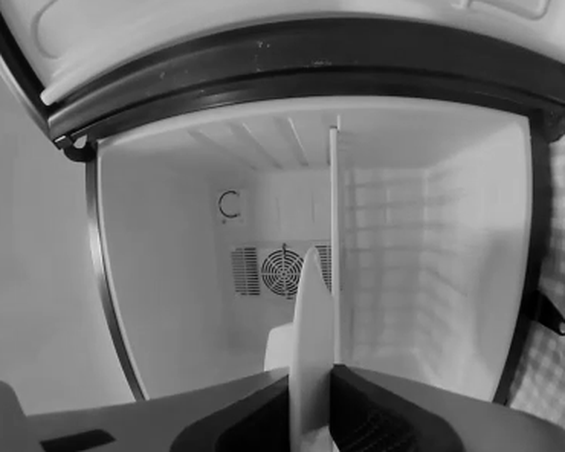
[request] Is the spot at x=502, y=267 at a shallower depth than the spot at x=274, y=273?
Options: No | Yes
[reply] Yes
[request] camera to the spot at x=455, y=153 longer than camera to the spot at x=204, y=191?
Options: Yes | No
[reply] No
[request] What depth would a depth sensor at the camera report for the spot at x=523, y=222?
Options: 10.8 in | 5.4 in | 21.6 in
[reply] 5.4 in
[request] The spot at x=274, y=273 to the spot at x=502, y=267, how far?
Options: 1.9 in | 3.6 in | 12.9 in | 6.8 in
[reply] 12.9 in
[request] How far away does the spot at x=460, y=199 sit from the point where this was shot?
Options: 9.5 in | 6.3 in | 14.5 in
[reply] 9.5 in
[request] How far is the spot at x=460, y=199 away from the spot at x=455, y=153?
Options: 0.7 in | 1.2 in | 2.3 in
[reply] 2.3 in
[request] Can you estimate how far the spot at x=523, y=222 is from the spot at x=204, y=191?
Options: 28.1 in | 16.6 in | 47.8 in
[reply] 16.6 in
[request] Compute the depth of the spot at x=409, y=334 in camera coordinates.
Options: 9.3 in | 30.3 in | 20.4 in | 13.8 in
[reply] 13.8 in
